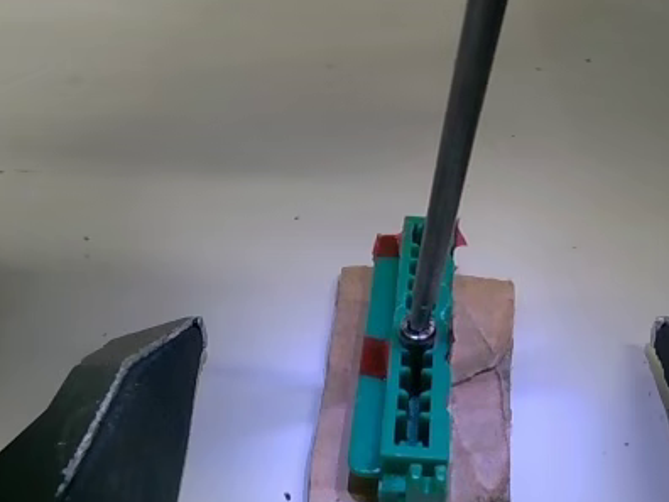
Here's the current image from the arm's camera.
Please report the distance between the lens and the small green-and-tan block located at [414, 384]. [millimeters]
83mm
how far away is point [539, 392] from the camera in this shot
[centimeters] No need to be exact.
10cm
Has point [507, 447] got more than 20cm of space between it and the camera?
No
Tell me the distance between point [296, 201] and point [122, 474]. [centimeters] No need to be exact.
7cm
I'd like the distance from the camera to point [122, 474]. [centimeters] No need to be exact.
7cm
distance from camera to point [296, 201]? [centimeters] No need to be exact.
12cm
